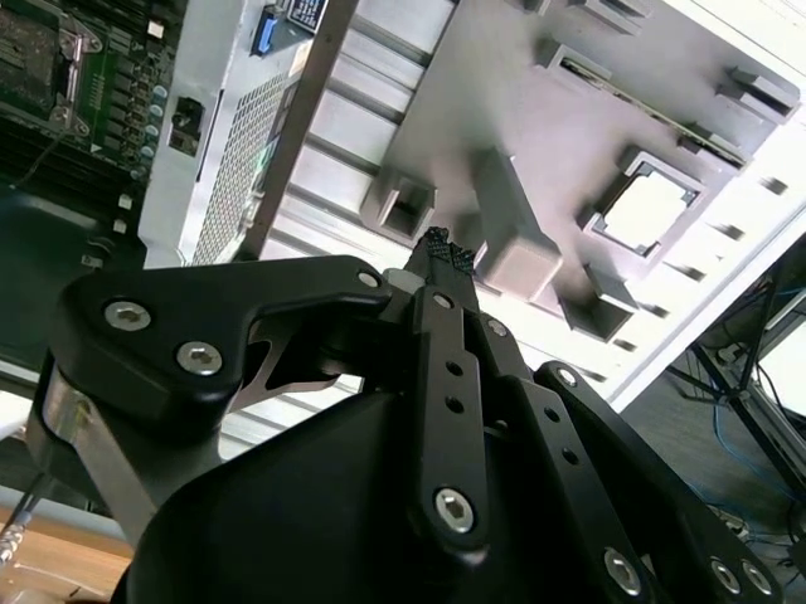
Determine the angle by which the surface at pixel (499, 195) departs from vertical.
about 3°
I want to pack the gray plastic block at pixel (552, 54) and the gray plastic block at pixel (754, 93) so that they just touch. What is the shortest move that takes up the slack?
about 7 centimetres
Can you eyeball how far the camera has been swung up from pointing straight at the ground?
about 35°
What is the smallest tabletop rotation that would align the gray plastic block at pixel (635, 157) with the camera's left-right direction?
about 12°
